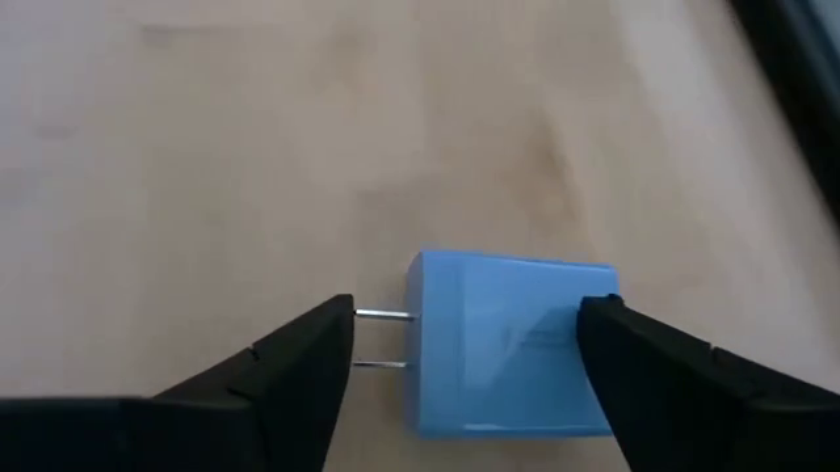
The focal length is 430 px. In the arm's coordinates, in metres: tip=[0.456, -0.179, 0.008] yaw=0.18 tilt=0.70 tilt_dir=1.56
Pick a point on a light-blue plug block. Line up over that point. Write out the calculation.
Light-blue plug block: pixel (516, 344)
Where the gripper would land: (463, 310)
Offset right in the picture: about 0.012 m
Offset up in the picture: about -0.008 m
Picture right, in the arm's axes = (cos(yaw), sin(yaw)) = (cos(0.18), sin(0.18)) = (0.984, 0.179)
Picture up, in the arm's axes = (-sin(yaw), cos(yaw)) = (-0.179, 0.984)
Move = offset right * picture right + offset up * picture up = 0.012 * (0.984, 0.179) + (-0.008) * (-0.179, 0.984) = (0.013, -0.006) m
Goal = tip + move = (0.456, -0.179) + (0.013, -0.006) = (0.469, -0.185) m
Length of the move = sqrt(0.013^2 + (-0.006)^2) = 0.014 m
Lined up to begin with (within 0.02 m)? 0.014 < 0.02, so yes
